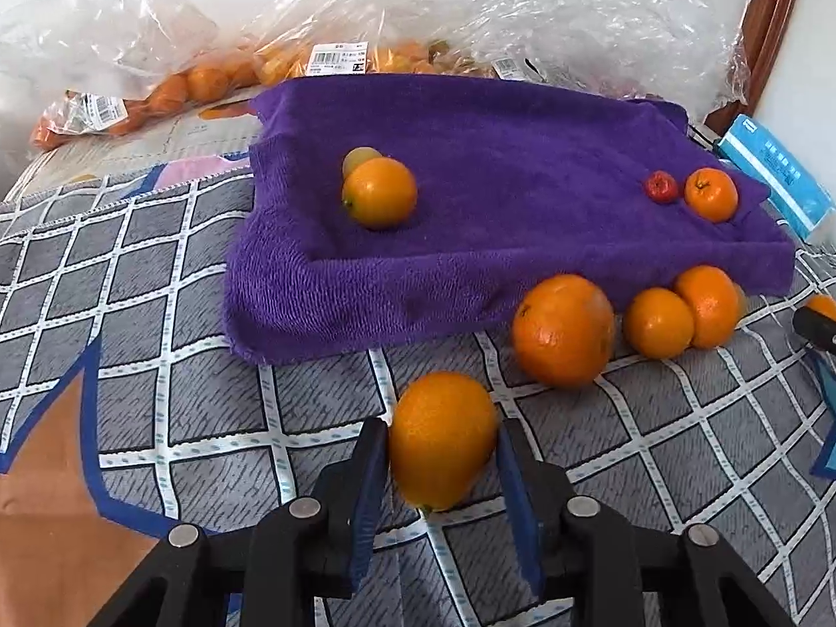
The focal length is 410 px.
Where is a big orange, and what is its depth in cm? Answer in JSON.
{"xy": [564, 322], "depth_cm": 13.1}
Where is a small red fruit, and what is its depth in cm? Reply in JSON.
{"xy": [660, 187], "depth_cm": 24.6}
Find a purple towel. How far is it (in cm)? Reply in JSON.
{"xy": [531, 177], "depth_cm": 24.1}
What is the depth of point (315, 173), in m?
0.18
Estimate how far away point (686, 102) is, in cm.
40.8
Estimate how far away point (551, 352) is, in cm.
13.2
